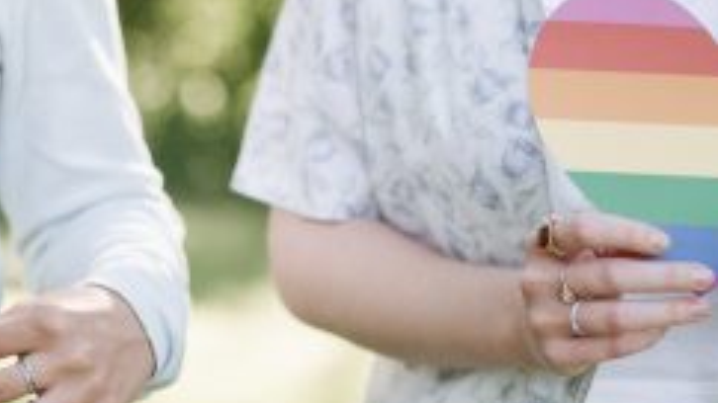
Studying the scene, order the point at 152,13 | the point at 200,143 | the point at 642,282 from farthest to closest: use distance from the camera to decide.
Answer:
1. the point at 152,13
2. the point at 200,143
3. the point at 642,282

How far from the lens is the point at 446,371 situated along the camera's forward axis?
2.32 m

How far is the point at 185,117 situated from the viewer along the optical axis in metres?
15.0

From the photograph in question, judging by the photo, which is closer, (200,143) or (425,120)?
(425,120)

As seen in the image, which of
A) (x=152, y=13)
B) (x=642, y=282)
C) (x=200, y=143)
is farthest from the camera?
(x=152, y=13)

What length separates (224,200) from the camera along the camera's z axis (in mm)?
12875

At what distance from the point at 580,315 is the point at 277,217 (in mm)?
474

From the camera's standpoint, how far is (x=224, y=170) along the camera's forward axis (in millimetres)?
13885

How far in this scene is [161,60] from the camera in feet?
57.2

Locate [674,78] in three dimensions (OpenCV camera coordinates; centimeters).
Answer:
(27, -11, 200)

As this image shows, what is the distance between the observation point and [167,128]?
14622mm

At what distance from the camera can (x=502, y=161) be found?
218cm

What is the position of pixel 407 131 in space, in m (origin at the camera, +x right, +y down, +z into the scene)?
(0.05, -0.07, 2.24)

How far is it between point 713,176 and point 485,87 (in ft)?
0.95

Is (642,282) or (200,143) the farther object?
(200,143)

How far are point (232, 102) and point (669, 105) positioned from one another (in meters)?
14.8

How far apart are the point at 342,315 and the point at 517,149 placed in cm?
26

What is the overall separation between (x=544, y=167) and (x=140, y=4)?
15.7m

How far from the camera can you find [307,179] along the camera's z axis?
231cm

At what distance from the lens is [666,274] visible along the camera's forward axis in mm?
1923

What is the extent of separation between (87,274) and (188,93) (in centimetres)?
1510

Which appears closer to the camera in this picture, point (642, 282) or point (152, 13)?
point (642, 282)

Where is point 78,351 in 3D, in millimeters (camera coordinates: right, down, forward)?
(-235, 126, 1931)
